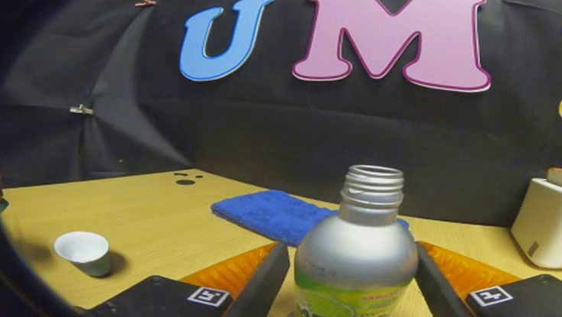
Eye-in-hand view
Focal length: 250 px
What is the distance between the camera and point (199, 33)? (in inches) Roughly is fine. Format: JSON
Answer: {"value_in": 22}
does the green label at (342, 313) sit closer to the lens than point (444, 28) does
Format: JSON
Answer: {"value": true}
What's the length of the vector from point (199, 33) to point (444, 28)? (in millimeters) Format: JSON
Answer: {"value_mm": 600}
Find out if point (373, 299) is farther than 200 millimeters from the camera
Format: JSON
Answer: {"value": false}
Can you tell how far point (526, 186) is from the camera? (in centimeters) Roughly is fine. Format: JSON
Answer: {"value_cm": 28}
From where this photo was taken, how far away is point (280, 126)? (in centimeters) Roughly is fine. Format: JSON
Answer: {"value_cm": 53}
